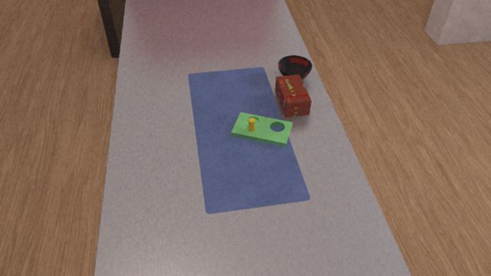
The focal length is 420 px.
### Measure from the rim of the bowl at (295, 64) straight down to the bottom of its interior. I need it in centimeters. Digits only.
4.1

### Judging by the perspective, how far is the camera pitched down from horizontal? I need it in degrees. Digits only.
44

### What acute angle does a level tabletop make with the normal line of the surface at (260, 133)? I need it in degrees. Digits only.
90

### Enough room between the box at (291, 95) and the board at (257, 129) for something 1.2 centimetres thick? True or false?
true

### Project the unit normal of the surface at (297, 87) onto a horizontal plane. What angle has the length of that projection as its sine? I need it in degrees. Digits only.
0

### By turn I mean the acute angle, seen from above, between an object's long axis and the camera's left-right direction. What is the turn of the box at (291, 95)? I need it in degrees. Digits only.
80

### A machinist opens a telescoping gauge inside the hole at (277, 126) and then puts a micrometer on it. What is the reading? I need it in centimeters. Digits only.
3.7

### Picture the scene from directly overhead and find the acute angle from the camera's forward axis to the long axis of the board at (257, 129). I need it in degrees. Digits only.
75

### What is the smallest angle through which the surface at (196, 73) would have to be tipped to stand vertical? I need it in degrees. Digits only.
90

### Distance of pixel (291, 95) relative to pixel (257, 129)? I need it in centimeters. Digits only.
13.0

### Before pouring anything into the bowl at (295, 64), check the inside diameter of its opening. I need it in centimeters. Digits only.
9.2

